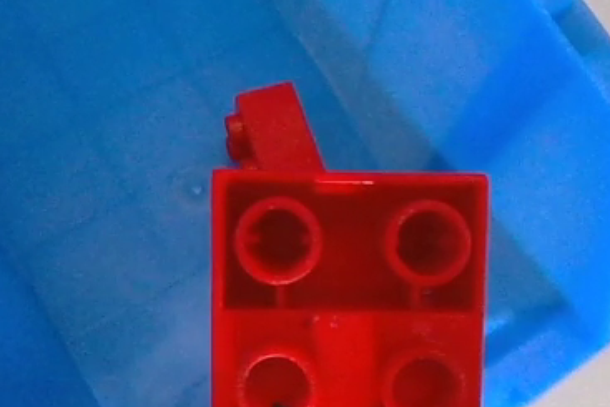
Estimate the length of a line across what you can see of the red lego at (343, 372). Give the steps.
Actual span ≈ 3.2 cm
Opposite edges: (214, 372), (480, 374)
Span in the image = √((480 - 214)² + (374 - 372)²) = 266 px
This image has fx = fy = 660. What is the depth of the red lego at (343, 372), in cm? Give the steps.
Depth = focal length × actual span / span in the image = 660 × 3.2 / 266 = 7.9 cm
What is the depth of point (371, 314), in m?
0.078
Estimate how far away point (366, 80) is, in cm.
22.0
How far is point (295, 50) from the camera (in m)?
0.246
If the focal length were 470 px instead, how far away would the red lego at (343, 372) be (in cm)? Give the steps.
Depth = focal length × actual span / span in the image = 470 × 3.2 / 266 = 5.7 cm
